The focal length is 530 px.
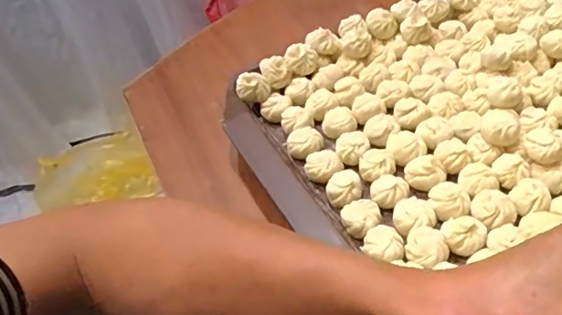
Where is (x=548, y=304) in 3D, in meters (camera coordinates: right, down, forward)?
(0.107, 0.059, 0.198)

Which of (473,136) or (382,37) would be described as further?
(382,37)

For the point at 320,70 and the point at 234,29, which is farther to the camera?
the point at 234,29

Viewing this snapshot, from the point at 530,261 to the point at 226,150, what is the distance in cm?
29.1

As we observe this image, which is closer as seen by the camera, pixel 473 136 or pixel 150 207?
pixel 150 207

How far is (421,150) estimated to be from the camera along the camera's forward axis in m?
0.392

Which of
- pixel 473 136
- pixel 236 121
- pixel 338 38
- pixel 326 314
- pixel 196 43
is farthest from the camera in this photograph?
pixel 236 121

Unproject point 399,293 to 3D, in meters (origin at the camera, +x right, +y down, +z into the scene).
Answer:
(0.055, 0.062, 0.234)

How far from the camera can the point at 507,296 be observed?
0.206 m

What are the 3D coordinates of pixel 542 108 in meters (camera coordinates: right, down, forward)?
(0.213, -0.040, 0.401)

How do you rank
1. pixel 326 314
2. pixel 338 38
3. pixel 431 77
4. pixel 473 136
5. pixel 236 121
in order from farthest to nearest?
pixel 236 121
pixel 338 38
pixel 431 77
pixel 473 136
pixel 326 314

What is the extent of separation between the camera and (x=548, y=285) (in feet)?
0.663

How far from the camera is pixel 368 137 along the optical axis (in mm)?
414

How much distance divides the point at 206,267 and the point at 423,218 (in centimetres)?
14.7

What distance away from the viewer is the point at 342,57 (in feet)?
1.574

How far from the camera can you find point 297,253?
0.902ft

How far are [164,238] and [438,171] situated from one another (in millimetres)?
192

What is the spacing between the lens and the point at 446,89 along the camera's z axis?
0.434 metres

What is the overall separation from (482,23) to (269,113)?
0.744 ft

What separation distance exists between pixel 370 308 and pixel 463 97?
247 millimetres

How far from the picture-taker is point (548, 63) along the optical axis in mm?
442

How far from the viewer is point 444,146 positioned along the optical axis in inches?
15.25

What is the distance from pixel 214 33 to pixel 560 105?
0.352 metres
